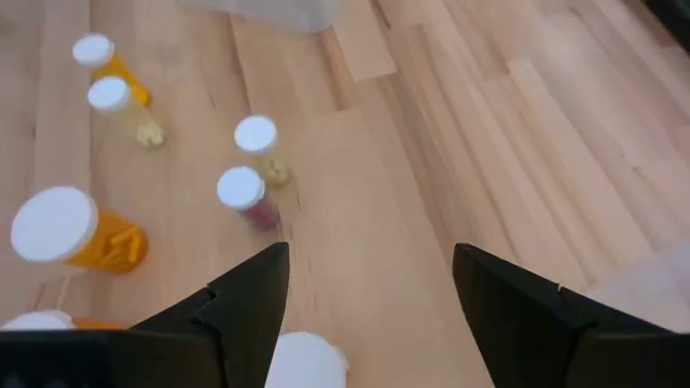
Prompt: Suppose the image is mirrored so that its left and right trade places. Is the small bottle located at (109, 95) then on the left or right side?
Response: Right.

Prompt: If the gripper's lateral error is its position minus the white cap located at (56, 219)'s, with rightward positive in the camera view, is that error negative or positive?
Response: Positive.

